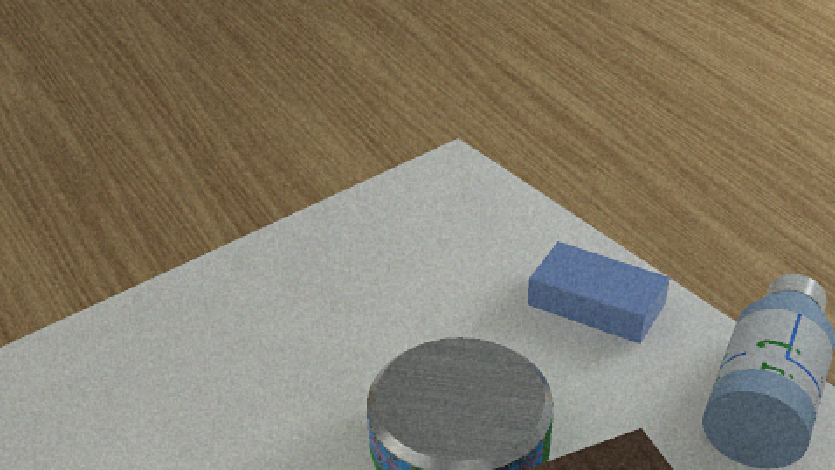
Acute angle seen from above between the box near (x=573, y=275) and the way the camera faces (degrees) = 59°
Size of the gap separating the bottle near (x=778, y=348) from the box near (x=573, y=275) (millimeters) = 44mm
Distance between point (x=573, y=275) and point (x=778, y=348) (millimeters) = 124mm
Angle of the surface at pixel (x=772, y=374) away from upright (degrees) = 88°
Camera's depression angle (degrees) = 38°
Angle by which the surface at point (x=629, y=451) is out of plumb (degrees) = 90°
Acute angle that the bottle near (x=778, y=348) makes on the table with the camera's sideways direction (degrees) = 65°
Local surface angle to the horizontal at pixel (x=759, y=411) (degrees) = 90°
